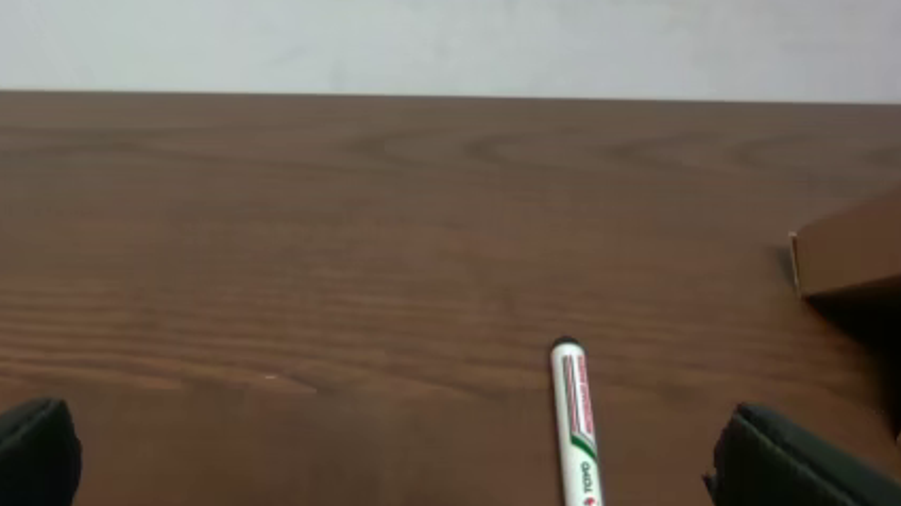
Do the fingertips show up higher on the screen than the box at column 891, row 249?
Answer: No.
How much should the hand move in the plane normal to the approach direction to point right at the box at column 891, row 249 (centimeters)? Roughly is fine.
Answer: Right 22 cm / down 8 cm.
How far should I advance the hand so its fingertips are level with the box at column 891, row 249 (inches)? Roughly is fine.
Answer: 8 in.
